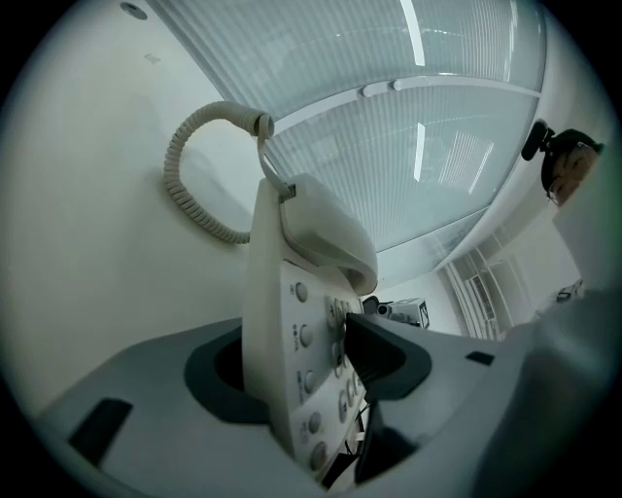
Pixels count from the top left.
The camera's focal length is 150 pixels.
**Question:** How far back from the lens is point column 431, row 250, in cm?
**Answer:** 151.5 cm

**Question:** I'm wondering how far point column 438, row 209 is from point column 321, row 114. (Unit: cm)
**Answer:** 97.6 cm

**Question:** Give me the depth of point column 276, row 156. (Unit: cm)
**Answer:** 42.2 cm

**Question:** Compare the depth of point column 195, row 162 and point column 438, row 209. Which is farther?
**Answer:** Point column 438, row 209

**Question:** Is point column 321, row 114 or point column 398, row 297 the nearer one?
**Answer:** Point column 321, row 114

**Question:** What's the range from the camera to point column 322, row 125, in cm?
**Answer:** 36.3 cm

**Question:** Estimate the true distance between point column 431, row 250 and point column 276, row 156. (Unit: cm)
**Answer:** 195.7 cm

